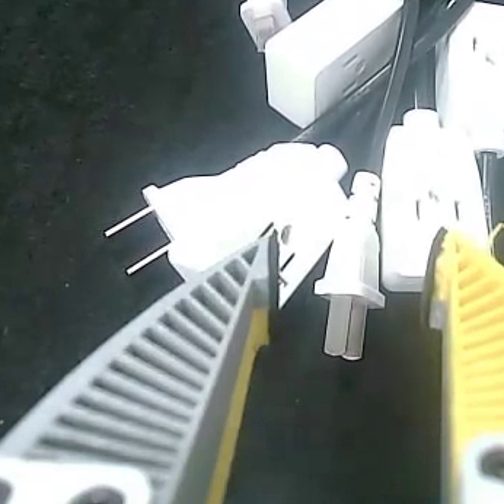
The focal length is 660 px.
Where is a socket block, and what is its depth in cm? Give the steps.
Location: (421, 193)
Edges: (382, 201), (482, 201)
Span in the image = 482 − 382 = 100 px
Real span ≈ 3.1 cm
Depth = focal length × real span / span in the image = 660 × 3.1 / 100 = 20.5 cm
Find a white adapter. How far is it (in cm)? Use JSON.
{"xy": [334, 61], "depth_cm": 20.3}
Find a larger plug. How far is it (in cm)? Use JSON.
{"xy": [230, 217], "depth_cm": 18.9}
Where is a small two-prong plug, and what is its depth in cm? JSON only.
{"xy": [348, 293], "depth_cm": 17.9}
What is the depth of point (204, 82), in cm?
23.3
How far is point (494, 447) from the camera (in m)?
0.08
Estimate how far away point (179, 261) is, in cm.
18.4
